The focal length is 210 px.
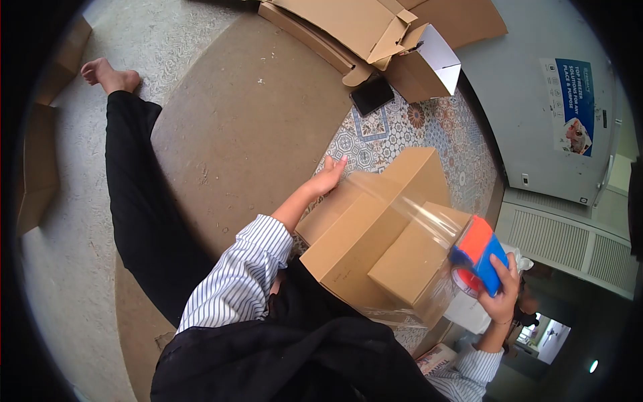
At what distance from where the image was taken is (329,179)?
1.348 feet

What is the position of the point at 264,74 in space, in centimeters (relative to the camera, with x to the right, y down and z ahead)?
(-16.0, -31.8, 39.1)

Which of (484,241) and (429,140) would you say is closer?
(484,241)

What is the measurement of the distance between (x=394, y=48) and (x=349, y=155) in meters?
0.327

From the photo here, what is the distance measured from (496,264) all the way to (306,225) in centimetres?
39.4

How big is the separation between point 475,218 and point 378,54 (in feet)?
1.468

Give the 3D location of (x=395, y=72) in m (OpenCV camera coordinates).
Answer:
(0.189, -0.411, 0.496)

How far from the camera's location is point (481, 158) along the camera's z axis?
96.9cm

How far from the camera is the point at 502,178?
4.004 feet

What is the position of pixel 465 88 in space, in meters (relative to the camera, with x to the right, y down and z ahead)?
(0.639, -0.582, 0.707)

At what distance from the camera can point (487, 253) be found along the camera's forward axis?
209mm

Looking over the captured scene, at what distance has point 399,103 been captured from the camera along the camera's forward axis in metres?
0.595

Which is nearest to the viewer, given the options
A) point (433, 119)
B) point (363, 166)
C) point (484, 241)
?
point (484, 241)

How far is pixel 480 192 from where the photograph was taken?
40.71 inches

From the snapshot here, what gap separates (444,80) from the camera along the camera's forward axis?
47.7cm

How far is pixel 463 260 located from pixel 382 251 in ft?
0.460

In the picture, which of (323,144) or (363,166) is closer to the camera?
(323,144)

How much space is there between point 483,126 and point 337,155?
3.201 feet

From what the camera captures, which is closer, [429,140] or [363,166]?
[363,166]

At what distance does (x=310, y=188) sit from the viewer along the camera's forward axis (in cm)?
39.7

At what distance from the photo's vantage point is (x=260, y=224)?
33.4 cm

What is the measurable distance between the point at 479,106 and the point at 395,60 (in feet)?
2.166

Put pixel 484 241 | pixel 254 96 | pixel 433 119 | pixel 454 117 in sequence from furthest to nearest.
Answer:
pixel 454 117, pixel 433 119, pixel 254 96, pixel 484 241
